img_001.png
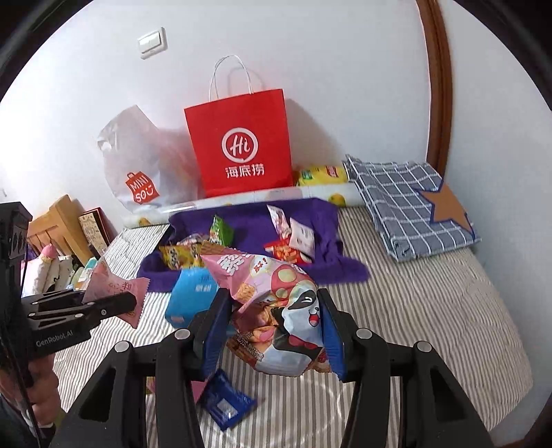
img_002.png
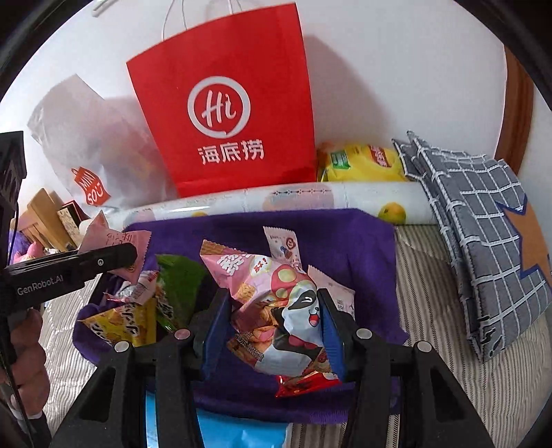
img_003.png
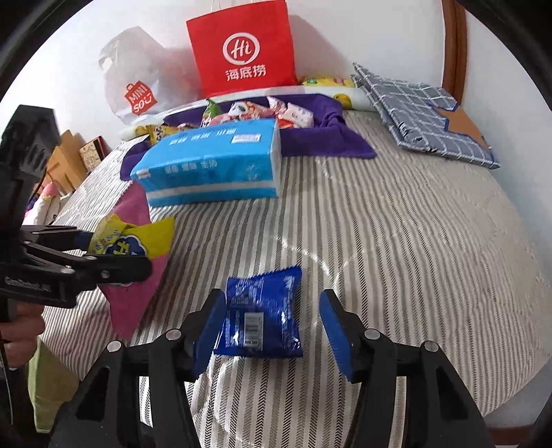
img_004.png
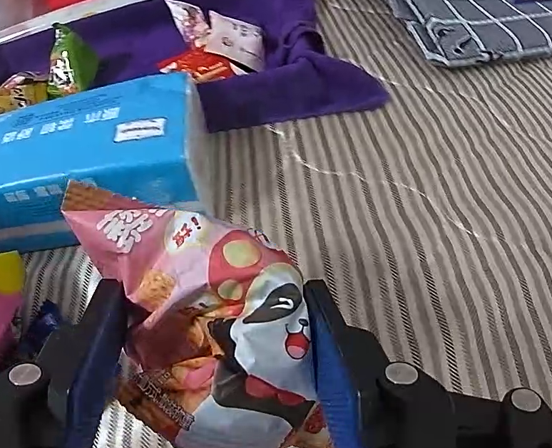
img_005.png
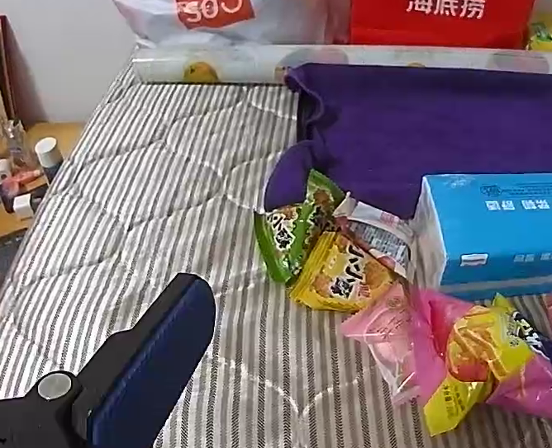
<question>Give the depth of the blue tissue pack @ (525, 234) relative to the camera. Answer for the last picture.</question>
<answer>About 32.3cm</answer>
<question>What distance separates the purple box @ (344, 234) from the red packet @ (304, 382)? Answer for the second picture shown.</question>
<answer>About 15.9cm</answer>
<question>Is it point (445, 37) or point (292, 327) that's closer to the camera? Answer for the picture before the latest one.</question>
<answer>Point (292, 327)</answer>
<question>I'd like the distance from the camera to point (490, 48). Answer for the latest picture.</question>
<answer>About 54.7cm</answer>
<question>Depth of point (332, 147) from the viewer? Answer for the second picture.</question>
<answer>About 31.5cm</answer>
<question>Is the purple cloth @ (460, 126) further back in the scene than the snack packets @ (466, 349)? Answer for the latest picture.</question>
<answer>Yes</answer>
